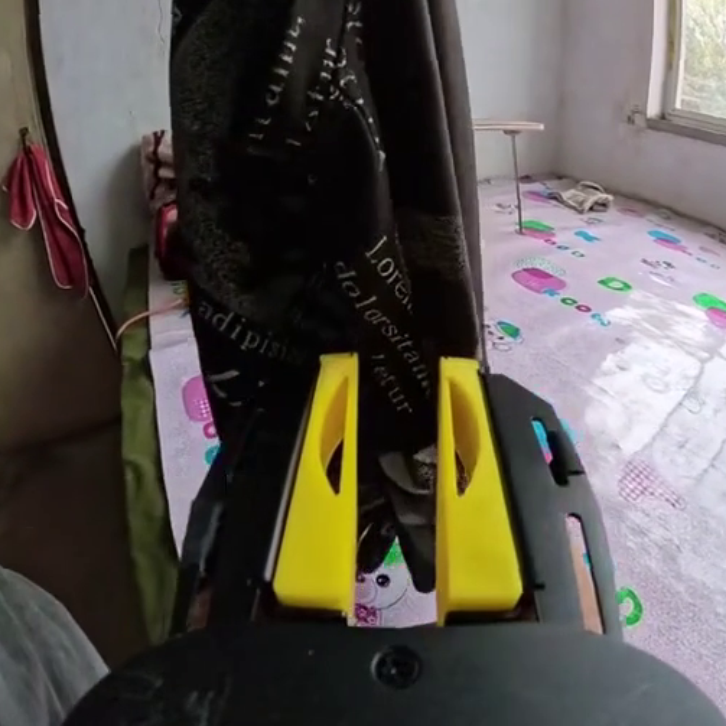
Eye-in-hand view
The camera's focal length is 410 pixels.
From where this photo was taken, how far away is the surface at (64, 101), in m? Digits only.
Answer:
1.46
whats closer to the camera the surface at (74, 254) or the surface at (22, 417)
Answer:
surface at (74, 254)
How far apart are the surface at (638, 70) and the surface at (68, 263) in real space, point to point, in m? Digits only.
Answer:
3.73
